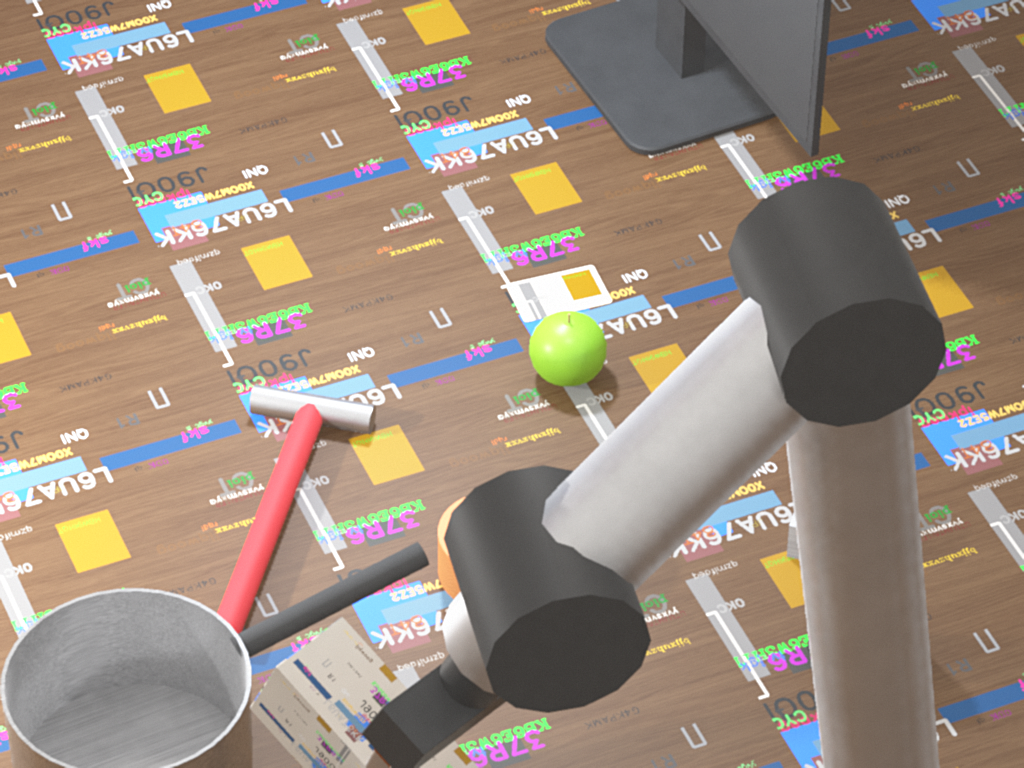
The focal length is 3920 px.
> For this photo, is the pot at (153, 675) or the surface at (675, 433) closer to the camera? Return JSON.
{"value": "surface at (675, 433)"}
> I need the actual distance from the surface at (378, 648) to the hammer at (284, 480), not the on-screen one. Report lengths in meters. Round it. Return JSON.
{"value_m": 0.2}
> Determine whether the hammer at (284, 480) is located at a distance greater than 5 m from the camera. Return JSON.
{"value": false}
